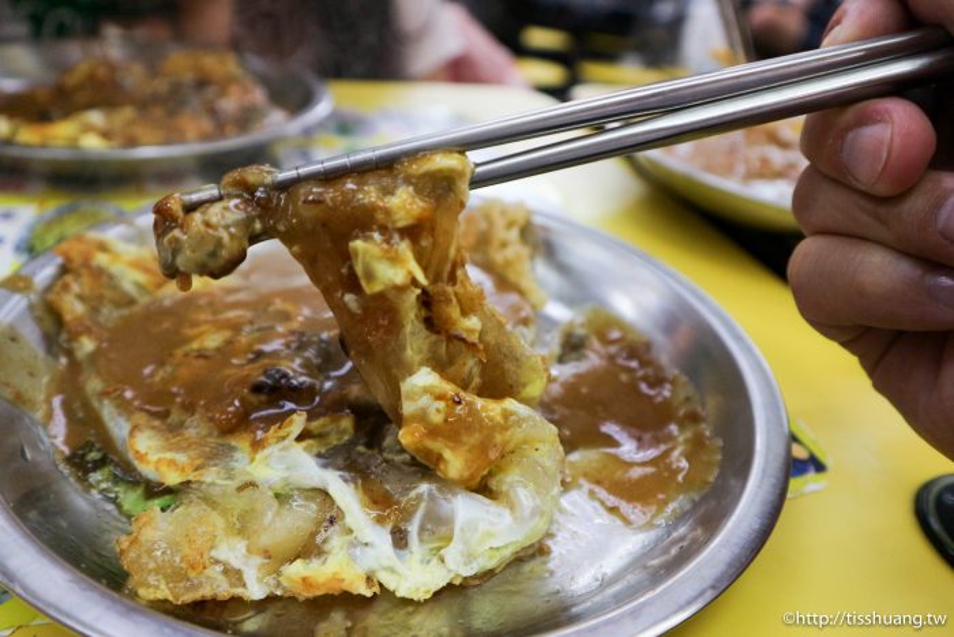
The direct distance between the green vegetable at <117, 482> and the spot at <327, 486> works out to 0.057 m.
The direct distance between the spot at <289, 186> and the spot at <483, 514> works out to 0.093 m.
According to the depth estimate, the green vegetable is 0.283 m from the camera.
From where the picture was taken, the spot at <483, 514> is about 0.267 m away.
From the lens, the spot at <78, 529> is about 0.266 m away.
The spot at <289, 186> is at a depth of 0.263 m.
